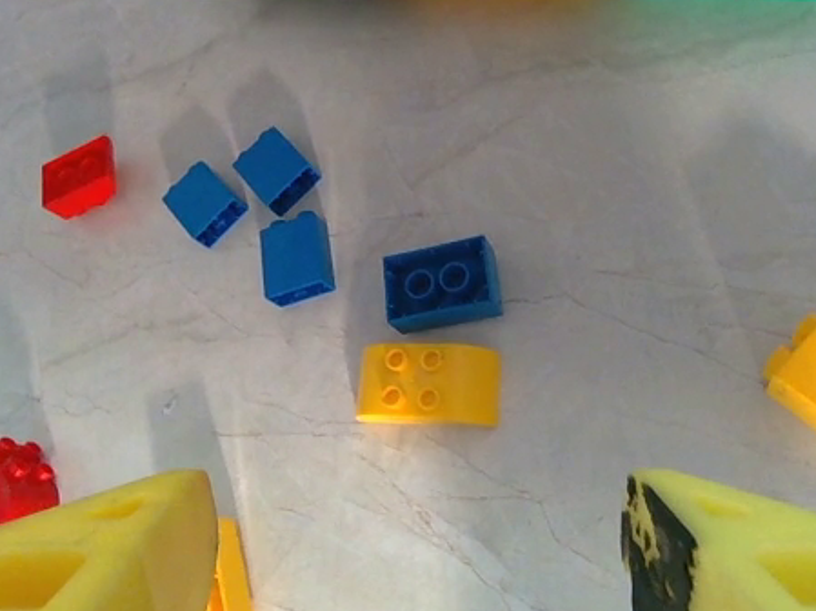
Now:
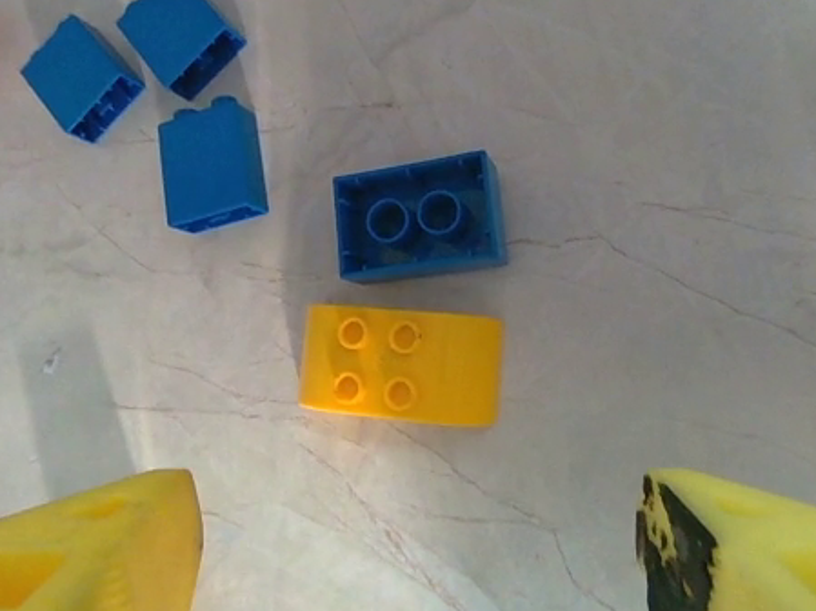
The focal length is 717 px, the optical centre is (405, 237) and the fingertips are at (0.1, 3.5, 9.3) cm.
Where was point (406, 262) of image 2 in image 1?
[432, 310]
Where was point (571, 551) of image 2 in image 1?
[553, 516]
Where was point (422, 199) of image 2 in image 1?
[443, 269]
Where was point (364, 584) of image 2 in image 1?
[401, 554]
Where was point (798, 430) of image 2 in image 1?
[707, 417]
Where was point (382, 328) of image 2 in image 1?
[416, 354]
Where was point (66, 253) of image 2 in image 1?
[184, 326]
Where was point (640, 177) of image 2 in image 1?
[592, 254]
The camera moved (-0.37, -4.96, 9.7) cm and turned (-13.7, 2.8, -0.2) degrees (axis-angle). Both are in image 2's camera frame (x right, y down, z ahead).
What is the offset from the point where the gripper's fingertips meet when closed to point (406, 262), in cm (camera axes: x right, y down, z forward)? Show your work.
Same point in image 1: (432, 310)
Lens distortion: small
With the camera's turn undone = (432, 310) rotated by (13.7, -2.8, 0.2) degrees = (397, 138)
Disparity in y = 138 - 262 = -124 px
Pixels from centre = 138 - 237 = -99 px
Depth = (focal length × move down - pixels from centre × move ahead) / disparity = (717 × (-4.96) - (-99) × 9.7) / (-124) = (-3556.32 - (-960.3)) / (-124) = -2596.02 / (-124) = 20.9 cm
Right of the camera = (x - centre x) × depth / focal length = (406 - 405) × 20.9 / 717 = 0.0 cm
Down from the camera = (y - centre y) × depth / focal length = (262 - 237) × 20.9 / 717 = 0.7 cm
From the fingertips = (right, down, depth) - fingertips = (0.0, 0.7, 20.9) - (0.1, 3.5, 9.3) = (-0.1, -2.8, 11.6) cm
Between the fingers? no
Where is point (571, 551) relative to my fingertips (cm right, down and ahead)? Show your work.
Same point in image 1: (553, 516)
Lens distortion: small
With the camera's turn undone = (553, 516) rotated by (13.7, -2.8, 0.2) degrees = (508, 331)
Disparity in y = 331 - 551 = -220 px
Pixels from centre = 331 - 237 = 94 px
Depth = (focal length × move down - pixels from centre × move ahead) / disparity = (717 × (-4.96) - 94 × 9.7) / (-220) = (-3556.32 - 911.8) / (-220) = -4468.12 / (-220) = 20.3 cm
Right of the camera = (x - centre x) × depth / focal length = (571 - 405) × 20.3 / 717 = 4.7 cm
Down from the camera = (y - centre y) × depth / focal length = (551 - 237) × 20.3 / 717 = 8.9 cm
From the fingertips = (right, down, depth) - fingertips = (4.7, 8.9, 20.3) - (0.1, 3.5, 9.3) = (4.6, 5.4, 11.0) cm
Between the fingers? no
